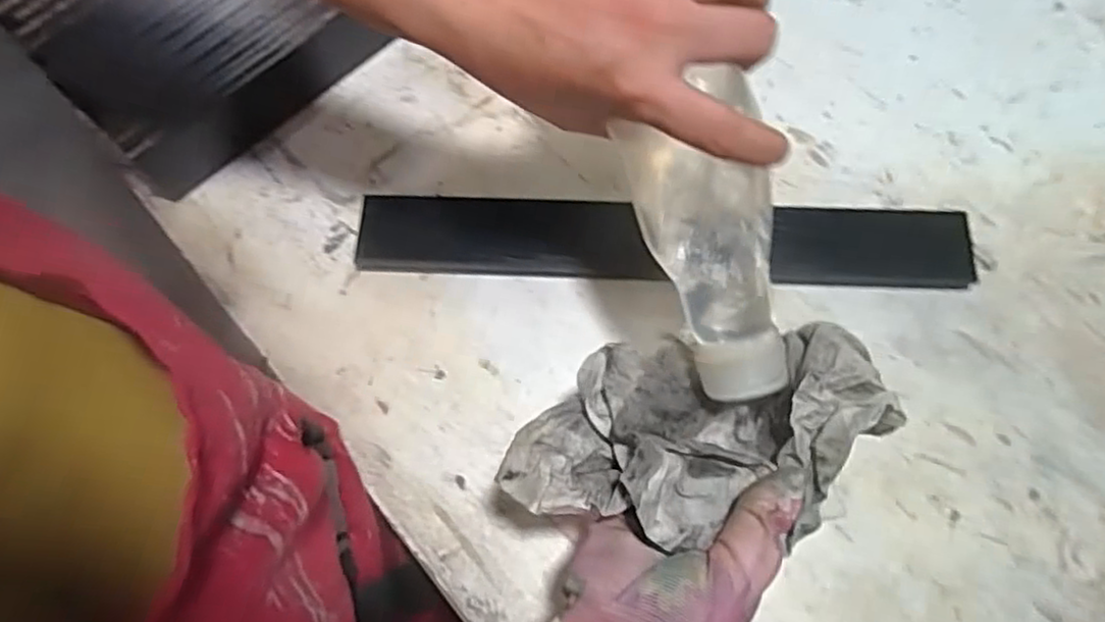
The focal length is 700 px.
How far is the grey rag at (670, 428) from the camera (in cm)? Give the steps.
Edge pixels: (500, 464), (905, 423)
True size: about 18.7 cm
Size in the image = sqrt((905 - 500)^2 + (464 - 423)^2) = 407 px
Distance from the camera = focal length * true size / size in the image = 700 * 18.7 / 407 = 32.2 cm
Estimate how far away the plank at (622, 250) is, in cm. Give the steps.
Edge pixels: (358, 234), (971, 250)
True size: about 39.5 cm
Size in the image = sqrt((971 - 358)^2 + (250 - 234)^2) = 613 px
Distance from the camera = focal length * true size / size in the image = 700 * 39.5 / 613 = 45.1 cm
